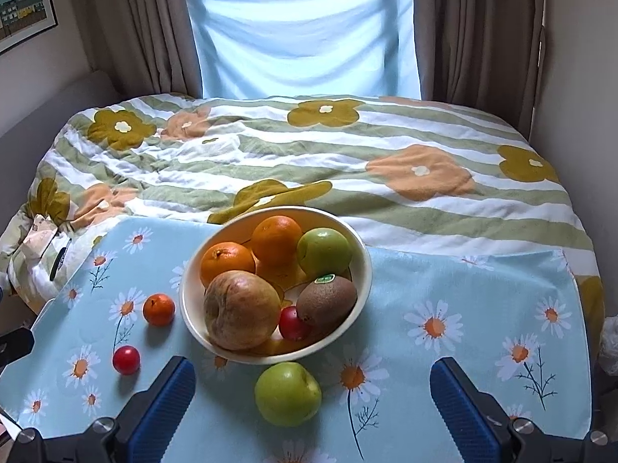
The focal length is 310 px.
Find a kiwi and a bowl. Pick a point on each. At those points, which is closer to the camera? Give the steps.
Kiwi: pixel (327, 300), depth: about 26.3 cm
Bowl: pixel (238, 230), depth: about 36.9 cm
Comparison: 26.3 < 36.9
Closer to the camera: kiwi
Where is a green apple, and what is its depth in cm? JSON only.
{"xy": [285, 393], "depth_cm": 21.8}
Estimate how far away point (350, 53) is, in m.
1.175
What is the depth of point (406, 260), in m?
0.348
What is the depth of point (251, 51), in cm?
122.7
